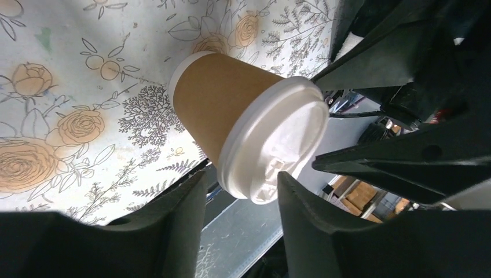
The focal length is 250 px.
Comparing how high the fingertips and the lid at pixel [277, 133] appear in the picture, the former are lower.
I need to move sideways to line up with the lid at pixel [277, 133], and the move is 1.9 cm right.
